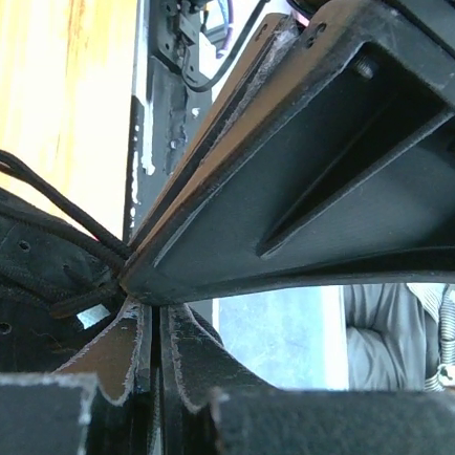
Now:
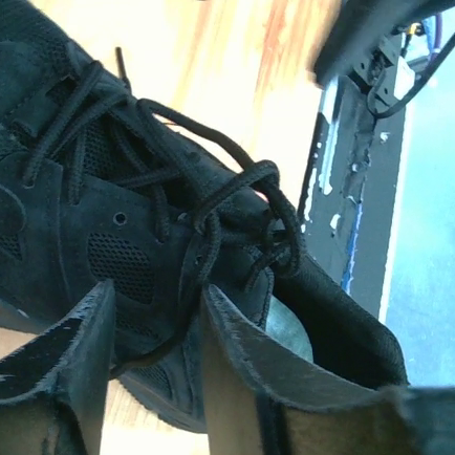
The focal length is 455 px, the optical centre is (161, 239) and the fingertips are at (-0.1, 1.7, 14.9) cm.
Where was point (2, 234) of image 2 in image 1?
out of view
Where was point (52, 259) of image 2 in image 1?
out of view
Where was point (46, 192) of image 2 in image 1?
out of view
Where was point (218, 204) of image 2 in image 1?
[14, 268]
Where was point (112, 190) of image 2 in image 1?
out of view
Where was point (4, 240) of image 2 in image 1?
out of view
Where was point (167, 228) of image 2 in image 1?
out of view
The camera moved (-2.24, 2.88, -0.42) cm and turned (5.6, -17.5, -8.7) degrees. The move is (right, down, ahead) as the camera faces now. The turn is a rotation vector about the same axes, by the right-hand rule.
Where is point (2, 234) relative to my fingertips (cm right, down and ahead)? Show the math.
In image 1: out of view, so can't triangulate
Depth ≈ 14.7 cm
Right of the camera = (x − centre x) × depth ÷ focal length = (2 − 161) × 14.7 ÷ 455 = -5.1 cm
Down from the camera = (y − centre y) × depth ÷ focal length = (234 − 239) × 14.7 ÷ 455 = -0.2 cm
Offset = (right, down, depth) − fingertips = (-5.1, -0.2, 14.7) − (-0.1, 1.7, 14.9) = (-5.0, -1.9, -0.2) cm
If I closed now, would that point be between the fingertips? no
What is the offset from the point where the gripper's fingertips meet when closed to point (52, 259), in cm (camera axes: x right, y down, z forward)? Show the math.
In image 1: out of view, so can't triangulate
Depth ≈ 15.0 cm
Right of the camera = (x − centre x) × depth ÷ focal length = (52 − 161) × 15.0 ÷ 455 = -3.6 cm
Down from the camera = (y − centre y) × depth ÷ focal length = (259 − 239) × 15.0 ÷ 455 = 0.7 cm
Offset = (right, down, depth) − fingertips = (-3.6, 0.7, 15.0) − (-0.1, 1.7, 14.9) = (-3.5, -1.0, 0.1) cm
If I closed now, would that point be between the fingertips? maybe
